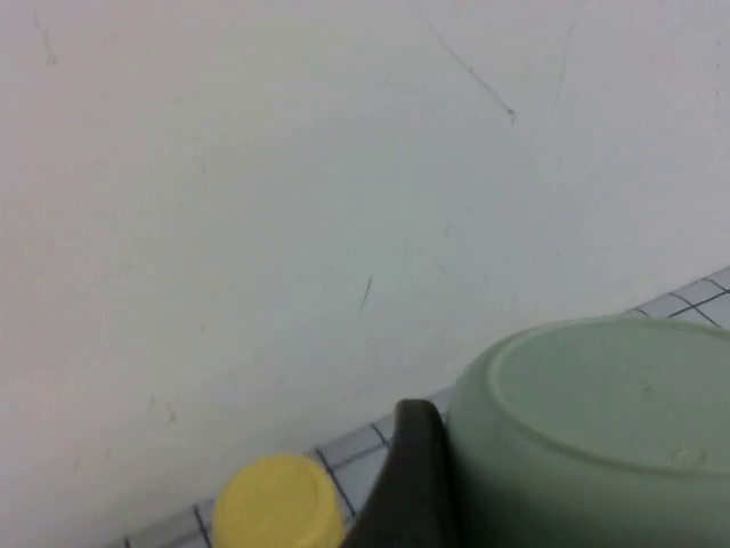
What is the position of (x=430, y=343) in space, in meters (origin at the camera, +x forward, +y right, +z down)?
(0.565, 0.051, 0.050)

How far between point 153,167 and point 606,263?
15.75 inches

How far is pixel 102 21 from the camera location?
1.089 feet

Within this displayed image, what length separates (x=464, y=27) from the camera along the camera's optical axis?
42.2cm

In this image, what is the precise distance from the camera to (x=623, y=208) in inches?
22.77

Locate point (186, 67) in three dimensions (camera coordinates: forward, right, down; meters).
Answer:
(0.361, -0.094, -0.110)

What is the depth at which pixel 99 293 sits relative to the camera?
0.42 m

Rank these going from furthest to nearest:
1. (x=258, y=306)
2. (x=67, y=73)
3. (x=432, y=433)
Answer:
(x=258, y=306) → (x=67, y=73) → (x=432, y=433)

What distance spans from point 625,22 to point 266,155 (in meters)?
0.26

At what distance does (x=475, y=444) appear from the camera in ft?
0.31

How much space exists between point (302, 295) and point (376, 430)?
0.16 meters

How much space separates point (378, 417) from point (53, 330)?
0.27m

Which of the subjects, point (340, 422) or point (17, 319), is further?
point (340, 422)

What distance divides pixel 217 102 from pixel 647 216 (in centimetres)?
39.3

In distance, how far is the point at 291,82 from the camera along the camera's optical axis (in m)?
0.39

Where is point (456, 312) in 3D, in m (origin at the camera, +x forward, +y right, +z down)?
(0.560, 0.071, 0.025)

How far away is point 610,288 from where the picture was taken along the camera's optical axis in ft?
2.08

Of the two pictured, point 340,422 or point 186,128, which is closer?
point 186,128

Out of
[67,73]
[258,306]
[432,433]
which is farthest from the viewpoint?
[258,306]

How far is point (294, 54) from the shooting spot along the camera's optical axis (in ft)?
1.25

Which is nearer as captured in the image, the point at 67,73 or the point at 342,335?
the point at 67,73

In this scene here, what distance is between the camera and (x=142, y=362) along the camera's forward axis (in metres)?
0.46

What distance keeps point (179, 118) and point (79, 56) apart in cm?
5.7
